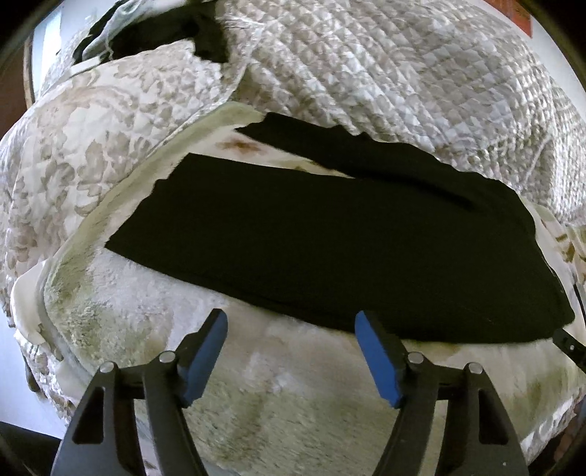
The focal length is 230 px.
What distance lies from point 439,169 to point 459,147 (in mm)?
182

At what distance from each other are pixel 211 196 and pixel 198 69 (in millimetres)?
309

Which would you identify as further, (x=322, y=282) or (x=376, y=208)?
(x=376, y=208)

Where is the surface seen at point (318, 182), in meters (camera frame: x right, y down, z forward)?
(0.031, -0.073, 0.229)

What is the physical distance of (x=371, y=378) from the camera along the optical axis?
111mm

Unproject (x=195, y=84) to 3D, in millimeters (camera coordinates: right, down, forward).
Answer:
(-160, -284, 279)

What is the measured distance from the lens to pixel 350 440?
0.09 metres

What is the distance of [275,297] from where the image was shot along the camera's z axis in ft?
0.46

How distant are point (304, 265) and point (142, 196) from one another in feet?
0.56

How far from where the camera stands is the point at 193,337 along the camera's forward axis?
8.5 centimetres

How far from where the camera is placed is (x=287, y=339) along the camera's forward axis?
4.96 inches

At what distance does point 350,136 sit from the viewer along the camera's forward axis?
0.34m

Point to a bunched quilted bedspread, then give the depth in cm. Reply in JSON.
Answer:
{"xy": [366, 73], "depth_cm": 32.8}

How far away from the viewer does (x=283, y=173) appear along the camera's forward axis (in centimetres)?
23.3

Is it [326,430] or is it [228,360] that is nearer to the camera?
[326,430]

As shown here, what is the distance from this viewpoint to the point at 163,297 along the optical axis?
0.13 m

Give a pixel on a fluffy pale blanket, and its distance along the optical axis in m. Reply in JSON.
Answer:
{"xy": [256, 395], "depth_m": 0.101}

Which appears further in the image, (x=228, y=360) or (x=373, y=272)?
(x=373, y=272)

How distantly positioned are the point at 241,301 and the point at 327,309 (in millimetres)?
54
